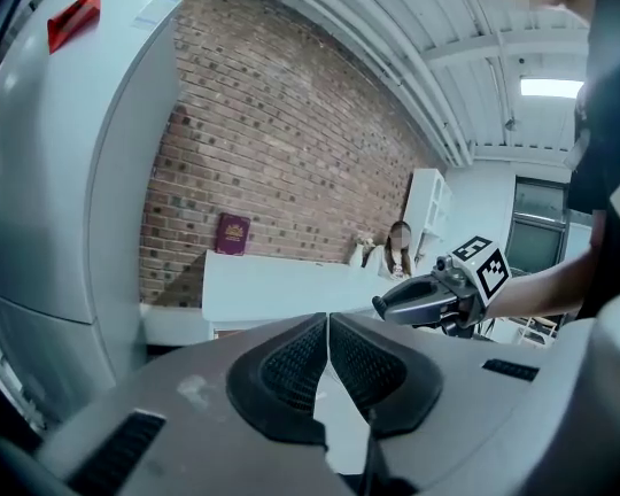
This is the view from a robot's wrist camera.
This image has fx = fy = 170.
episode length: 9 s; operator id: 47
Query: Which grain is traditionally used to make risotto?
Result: Short-grain rice, such as arborio
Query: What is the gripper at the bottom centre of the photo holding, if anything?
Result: It doesn't appear to be holding anything.
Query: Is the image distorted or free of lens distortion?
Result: Distorted, with a fisheye look
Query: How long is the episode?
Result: The episode is 9 seconds long.
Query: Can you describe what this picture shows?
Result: A wide-angle view past a gripper's dark jaws shows a room with a brick wall, white furniture, a maroon booklet standing upright, and a person's arm beside a second gripper with black-and-white markers.
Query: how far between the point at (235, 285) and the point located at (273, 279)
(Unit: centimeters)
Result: 19.2 cm.
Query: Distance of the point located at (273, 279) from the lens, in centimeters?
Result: 77.9 cm.
